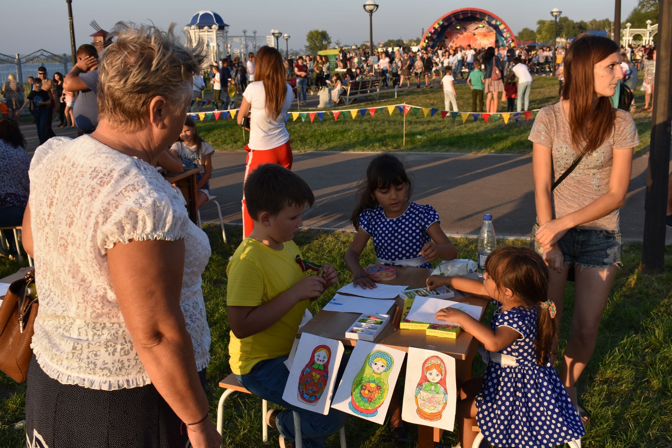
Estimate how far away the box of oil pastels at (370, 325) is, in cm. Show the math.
Edges: (345, 337), (389, 316)
Actual size ≈ 22.7 cm
Size in the image = √((389 - 345)² + (337 - 316)²) = 49 px
Focal length ≈ 560 px
Depth = focal length · actual size / size in the image = 560 · 22.7 / 49 = 259.4 cm
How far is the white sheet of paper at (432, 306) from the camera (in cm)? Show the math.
Edges: (411, 307), (480, 317)
Actual size ≈ 34.5 cm
Size in the image = √((480 - 411)² + (317 - 307)²) = 70 px
Depth = focal length · actual size / size in the image = 560 · 34.5 / 70 = 276.0 cm
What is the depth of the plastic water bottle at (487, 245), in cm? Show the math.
Edges: (484, 214), (483, 272)
Actual size ≈ 37.0 cm
Size in the image = √((484 - 483)² + (272 - 214)²) = 58 px
Depth = focal length · actual size / size in the image = 560 · 37.0 / 58 = 357.2 cm
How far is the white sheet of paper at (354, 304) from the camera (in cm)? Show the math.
Edges: (328, 302), (391, 307)
Actual size ≈ 32.6 cm
Size in the image = √((391 - 328)² + (307 - 302)²) = 63 px
Depth = focal length · actual size / size in the image = 560 · 32.6 / 63 = 289.8 cm
